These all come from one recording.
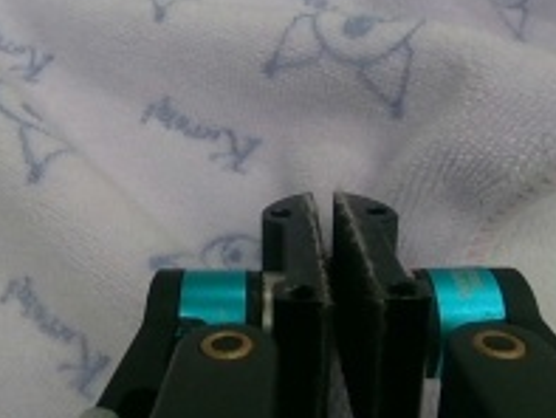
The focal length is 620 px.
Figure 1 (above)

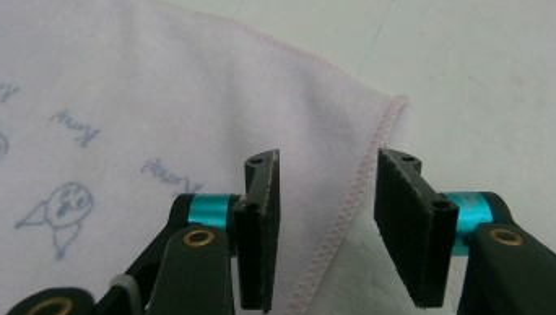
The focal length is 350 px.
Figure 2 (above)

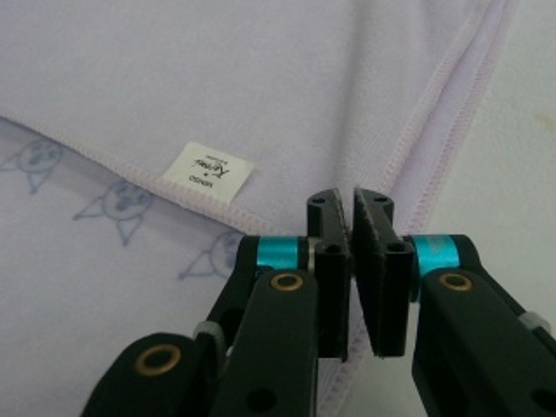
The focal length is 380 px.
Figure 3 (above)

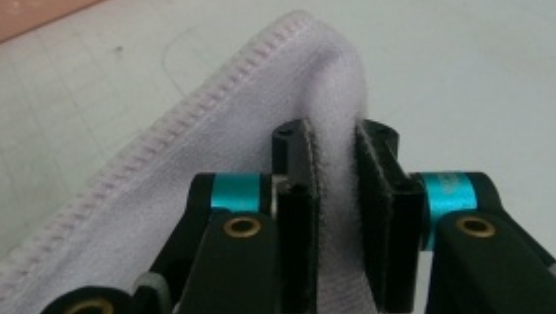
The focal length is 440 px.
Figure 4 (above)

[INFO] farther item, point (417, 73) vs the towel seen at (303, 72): point (417, 73)
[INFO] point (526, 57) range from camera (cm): 24.5
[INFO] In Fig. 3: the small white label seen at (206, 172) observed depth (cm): 15.6
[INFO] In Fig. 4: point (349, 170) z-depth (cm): 10.4
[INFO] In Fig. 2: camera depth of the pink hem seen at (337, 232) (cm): 11.7
